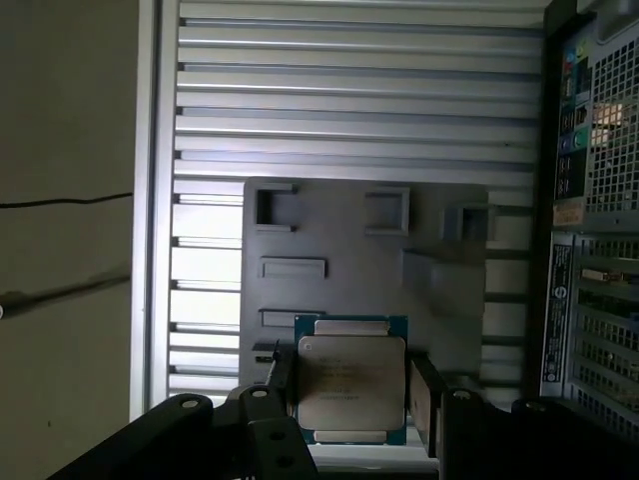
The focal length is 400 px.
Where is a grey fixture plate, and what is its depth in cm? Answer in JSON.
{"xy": [329, 235], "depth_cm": 35.1}
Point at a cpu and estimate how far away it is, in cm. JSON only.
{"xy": [349, 384], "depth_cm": 15.6}
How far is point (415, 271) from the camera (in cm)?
35.1
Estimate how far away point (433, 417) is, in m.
0.121
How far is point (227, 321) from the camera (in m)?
0.364
